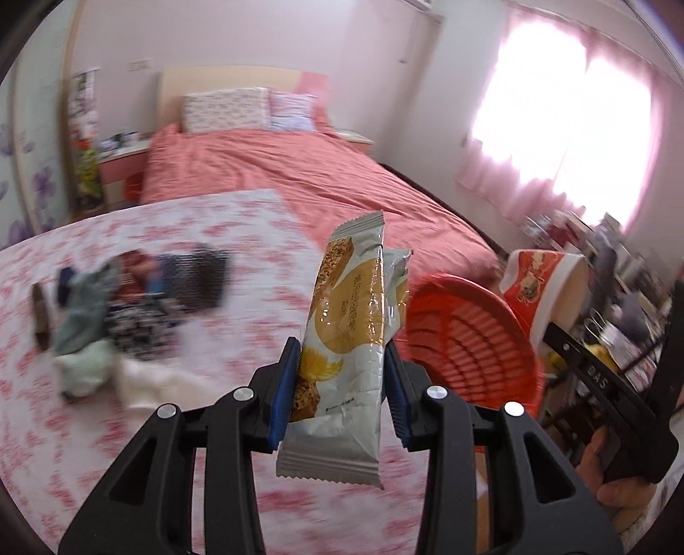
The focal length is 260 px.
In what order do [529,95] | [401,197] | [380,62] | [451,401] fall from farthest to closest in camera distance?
[380,62] > [529,95] > [401,197] > [451,401]

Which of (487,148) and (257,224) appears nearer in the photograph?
(257,224)

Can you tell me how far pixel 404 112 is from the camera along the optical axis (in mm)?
2646

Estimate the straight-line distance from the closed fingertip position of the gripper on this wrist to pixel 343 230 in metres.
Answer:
0.068

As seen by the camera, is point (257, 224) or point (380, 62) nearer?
point (257, 224)

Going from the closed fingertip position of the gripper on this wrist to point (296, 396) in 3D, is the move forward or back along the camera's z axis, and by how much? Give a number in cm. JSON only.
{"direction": "back", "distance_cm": 3.8}

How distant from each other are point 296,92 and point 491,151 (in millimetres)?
1846

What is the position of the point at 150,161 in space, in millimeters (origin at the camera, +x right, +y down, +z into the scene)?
(-1072, -666, 1095)

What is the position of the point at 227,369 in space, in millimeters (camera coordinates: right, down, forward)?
(-99, 79, 207)

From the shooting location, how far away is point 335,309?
0.369 feet

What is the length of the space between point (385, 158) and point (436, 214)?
7.223ft

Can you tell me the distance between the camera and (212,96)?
4.640ft

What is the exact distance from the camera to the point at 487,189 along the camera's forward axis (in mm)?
2118

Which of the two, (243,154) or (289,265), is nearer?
(289,265)

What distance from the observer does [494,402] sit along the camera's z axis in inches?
15.26

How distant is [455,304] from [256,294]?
0.324 metres

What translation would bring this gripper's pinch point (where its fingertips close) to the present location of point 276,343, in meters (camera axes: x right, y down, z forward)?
(-0.060, 0.026, 0.110)

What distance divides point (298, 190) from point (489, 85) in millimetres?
2255

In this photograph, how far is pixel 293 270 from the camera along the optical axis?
32.1 cm

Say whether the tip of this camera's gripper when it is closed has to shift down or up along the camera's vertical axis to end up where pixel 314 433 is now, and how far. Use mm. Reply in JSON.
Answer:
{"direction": "down", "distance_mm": 18}

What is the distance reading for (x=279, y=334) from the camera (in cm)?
24.8

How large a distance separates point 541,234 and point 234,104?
2.478m

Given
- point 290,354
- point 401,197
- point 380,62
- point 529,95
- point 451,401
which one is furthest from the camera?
point 380,62

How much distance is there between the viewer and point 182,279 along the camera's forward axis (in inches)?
9.57

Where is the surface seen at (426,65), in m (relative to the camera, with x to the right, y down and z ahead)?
(0.993, -2.473, 2.181)

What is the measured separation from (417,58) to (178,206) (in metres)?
3.272

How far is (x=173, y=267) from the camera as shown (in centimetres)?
24.6
